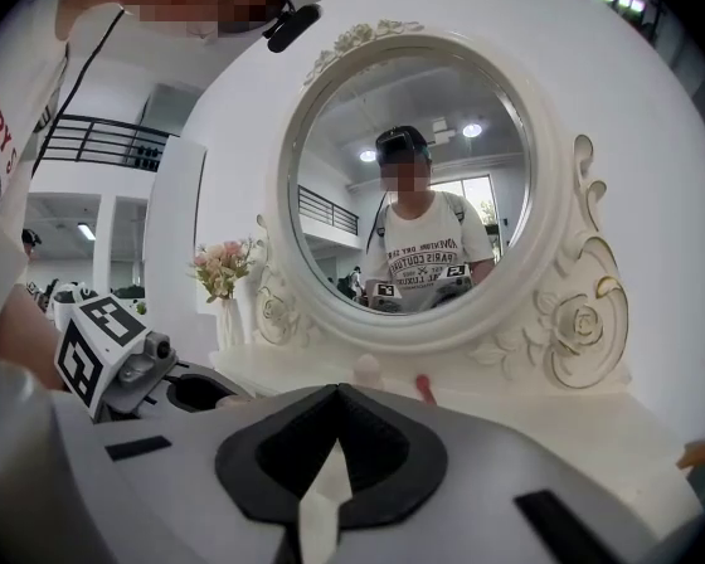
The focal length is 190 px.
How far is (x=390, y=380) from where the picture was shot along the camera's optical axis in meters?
0.27

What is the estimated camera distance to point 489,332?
0.20 meters

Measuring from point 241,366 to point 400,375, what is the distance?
0.968 feet

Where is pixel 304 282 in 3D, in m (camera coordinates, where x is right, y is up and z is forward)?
(-0.092, -0.001, 0.355)

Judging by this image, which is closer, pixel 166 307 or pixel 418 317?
pixel 418 317

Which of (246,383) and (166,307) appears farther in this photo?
(166,307)

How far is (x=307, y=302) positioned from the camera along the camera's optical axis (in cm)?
34.1

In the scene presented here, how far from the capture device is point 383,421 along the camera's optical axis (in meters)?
0.06

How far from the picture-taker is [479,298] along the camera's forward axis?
0.20 metres

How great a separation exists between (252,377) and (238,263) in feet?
0.91

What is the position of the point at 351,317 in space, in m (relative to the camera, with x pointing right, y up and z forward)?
(-0.001, -0.056, 0.292)

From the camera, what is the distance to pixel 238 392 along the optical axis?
16.5 cm

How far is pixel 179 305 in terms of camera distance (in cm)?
76.4

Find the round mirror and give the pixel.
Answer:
[411,180]

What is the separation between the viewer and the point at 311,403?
7.7cm

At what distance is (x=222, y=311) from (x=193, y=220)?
0.81 m

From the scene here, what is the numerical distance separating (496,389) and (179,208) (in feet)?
4.51

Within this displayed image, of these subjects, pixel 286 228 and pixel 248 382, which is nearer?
pixel 248 382
